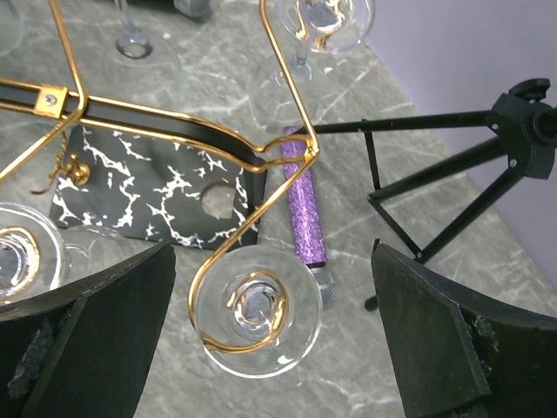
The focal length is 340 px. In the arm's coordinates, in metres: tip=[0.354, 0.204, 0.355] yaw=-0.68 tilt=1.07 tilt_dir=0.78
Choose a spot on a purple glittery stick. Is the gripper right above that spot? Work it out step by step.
Purple glittery stick: pixel (305, 213)
Where the gripper would land: (259, 254)
Gap right in the picture: about 0.093 m
Gap up in the picture: about 0.068 m
Picture right, in the arm's axes = (cos(yaw), sin(yaw)) = (cos(-0.68), sin(-0.68)) = (0.778, -0.629)
Picture up, in the arm's axes = (-sin(yaw), cos(yaw)) = (0.629, 0.778)
Move = gap right * picture right + gap up * picture up = 0.093 * (0.778, -0.629) + 0.068 * (0.629, 0.778) = (0.115, -0.006) m
New position = tip + move = (0.354, 0.204) + (0.115, -0.006) = (0.469, 0.198) m
Length of the move = sqrt(0.115^2 + (-0.006)^2) = 0.115 m
Lined up (within 0.02 m)? 0.115 >= 0.02, so no
